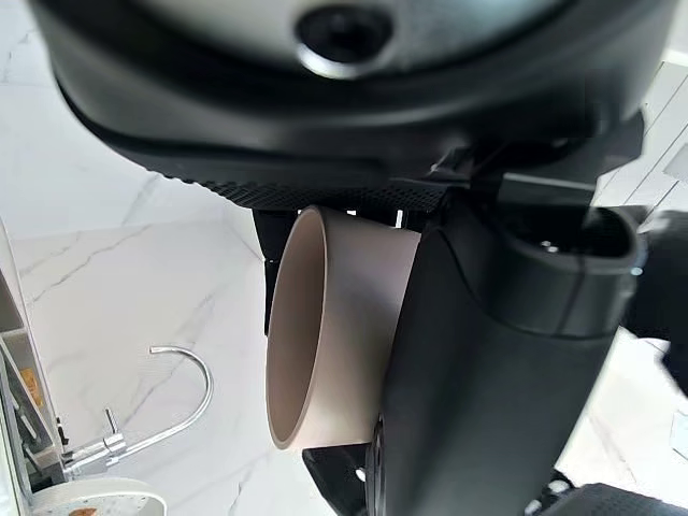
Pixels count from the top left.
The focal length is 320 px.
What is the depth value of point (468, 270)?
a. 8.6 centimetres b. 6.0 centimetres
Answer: b.
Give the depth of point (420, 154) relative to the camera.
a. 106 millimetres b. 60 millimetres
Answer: b.
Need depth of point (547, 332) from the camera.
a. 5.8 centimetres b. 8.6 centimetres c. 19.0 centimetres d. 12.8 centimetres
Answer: a.
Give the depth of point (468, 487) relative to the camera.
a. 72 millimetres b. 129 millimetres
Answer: a.
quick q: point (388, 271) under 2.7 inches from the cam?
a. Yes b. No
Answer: b.
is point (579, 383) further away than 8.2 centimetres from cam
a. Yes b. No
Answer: b.
